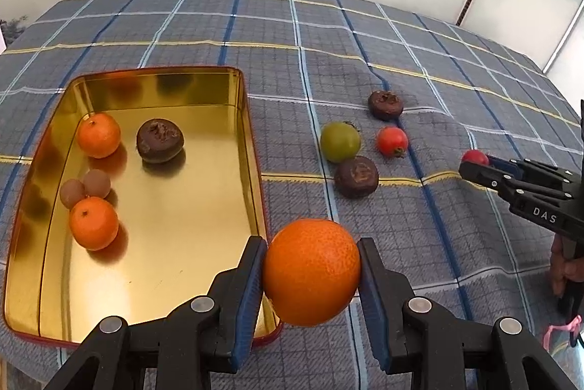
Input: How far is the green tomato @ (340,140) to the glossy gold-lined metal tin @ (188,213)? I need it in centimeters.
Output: 14.3 cm
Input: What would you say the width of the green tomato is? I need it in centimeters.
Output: 3.7 cm
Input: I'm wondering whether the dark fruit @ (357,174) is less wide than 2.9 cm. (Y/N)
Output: N
